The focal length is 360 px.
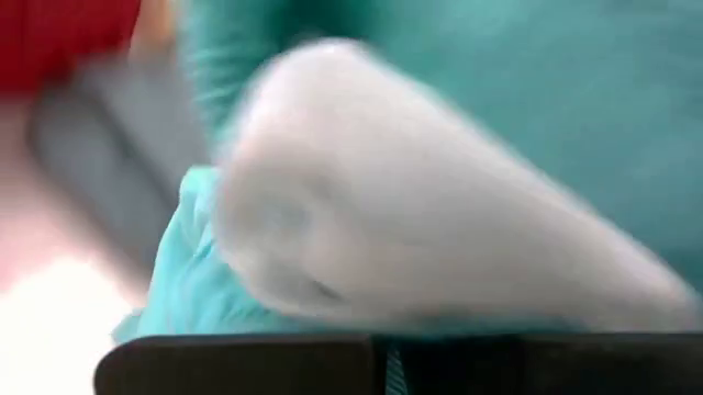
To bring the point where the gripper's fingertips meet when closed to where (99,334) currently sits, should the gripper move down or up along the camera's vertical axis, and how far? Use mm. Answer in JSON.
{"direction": "down", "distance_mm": 81}

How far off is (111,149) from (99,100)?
52 millimetres

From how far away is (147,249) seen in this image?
31.1 centimetres

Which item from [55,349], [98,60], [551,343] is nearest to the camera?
[551,343]

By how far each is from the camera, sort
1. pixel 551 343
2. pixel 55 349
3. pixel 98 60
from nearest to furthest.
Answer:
pixel 551 343
pixel 55 349
pixel 98 60

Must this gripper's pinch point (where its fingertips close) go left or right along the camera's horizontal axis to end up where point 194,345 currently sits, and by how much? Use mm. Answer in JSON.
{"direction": "left", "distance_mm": 26}

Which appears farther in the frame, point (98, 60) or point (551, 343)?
point (98, 60)

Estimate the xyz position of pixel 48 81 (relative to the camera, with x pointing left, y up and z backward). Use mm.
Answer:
(270, 106, -311)

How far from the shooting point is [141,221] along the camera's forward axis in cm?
31.0

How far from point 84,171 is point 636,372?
38.5 centimetres

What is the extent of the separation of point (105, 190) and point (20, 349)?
13.1 centimetres

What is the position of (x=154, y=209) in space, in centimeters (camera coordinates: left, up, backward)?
(17.6, -0.7, -31.0)

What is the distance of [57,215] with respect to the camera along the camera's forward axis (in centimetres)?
29.3

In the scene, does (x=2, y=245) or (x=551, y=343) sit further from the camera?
(x=2, y=245)

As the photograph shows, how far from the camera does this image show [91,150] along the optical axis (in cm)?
31.4

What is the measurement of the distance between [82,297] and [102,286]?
0.048ft

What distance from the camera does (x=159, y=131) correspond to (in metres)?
0.344

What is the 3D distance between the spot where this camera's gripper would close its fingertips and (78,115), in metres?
0.350

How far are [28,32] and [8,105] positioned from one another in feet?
0.270

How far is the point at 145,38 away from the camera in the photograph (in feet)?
1.288

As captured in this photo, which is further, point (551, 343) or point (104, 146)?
point (104, 146)

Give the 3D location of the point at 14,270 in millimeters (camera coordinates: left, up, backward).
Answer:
(250, -51, -259)

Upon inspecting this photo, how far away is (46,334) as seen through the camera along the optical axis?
249 millimetres

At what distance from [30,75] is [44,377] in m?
0.235

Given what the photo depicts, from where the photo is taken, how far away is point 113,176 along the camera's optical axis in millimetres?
312

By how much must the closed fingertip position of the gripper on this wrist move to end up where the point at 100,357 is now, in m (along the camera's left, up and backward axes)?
(0.197, -0.095, -0.148)

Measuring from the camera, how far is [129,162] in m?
0.318
